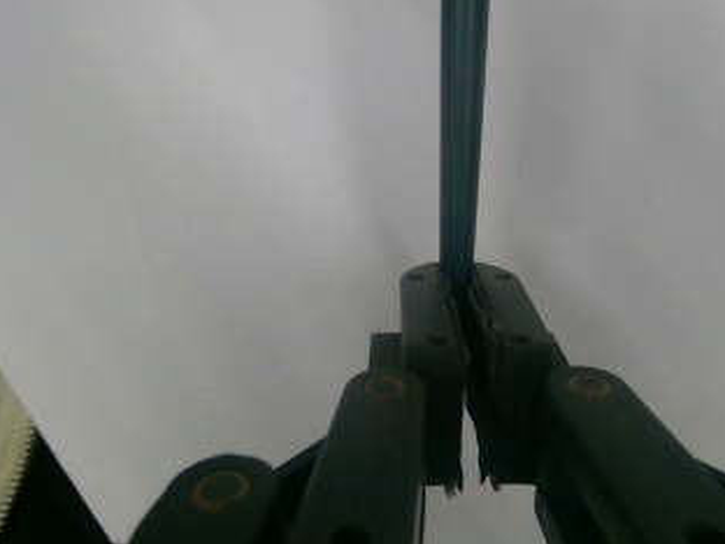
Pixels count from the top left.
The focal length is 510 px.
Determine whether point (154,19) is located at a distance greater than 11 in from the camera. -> nope
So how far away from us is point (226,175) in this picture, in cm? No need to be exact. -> The camera is 14 cm from point (226,175).
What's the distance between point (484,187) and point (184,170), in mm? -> About 82 mm.
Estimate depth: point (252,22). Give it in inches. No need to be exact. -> About 5 in.
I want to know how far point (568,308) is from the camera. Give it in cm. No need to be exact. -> Maybe 13 cm.
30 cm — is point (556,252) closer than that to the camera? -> yep
